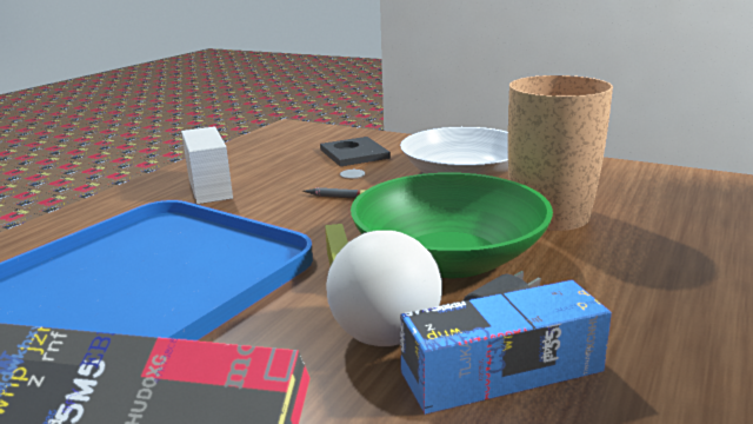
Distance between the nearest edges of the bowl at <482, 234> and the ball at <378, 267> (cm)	1
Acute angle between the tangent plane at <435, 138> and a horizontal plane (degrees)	57
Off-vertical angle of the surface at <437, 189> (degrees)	33
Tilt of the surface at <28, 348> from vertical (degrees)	65
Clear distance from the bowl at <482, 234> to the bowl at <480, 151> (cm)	5
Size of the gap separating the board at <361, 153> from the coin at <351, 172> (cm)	2
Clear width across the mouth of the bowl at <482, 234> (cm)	14
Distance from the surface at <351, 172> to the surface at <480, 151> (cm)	14
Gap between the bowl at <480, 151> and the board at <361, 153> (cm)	4
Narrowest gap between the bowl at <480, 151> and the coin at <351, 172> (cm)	5
